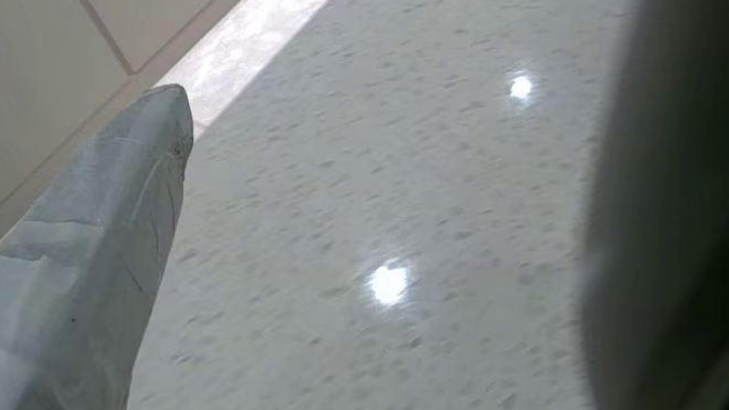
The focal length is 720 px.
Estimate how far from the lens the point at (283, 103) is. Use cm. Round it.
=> about 32cm
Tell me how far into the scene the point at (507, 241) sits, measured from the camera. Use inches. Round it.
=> about 10in
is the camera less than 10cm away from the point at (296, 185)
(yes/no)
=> no
